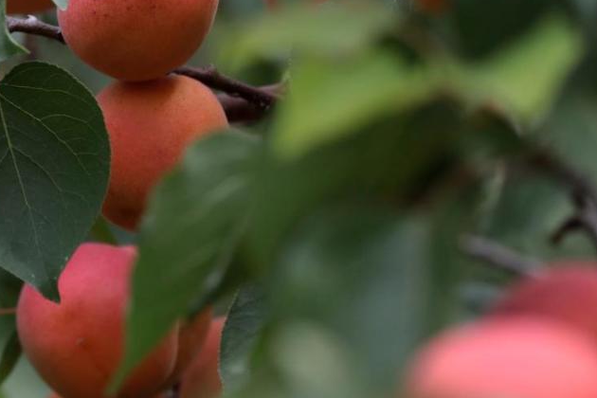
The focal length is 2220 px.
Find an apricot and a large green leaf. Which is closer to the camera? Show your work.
Apricot: at (520, 373), depth ~ 41.7 cm
Large green leaf: at (16, 169), depth ~ 65.3 cm
Compare the depths: 41.7 < 65.3
Closer: apricot
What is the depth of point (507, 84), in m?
0.434
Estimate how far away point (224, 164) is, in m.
0.501
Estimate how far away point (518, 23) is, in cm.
46.8
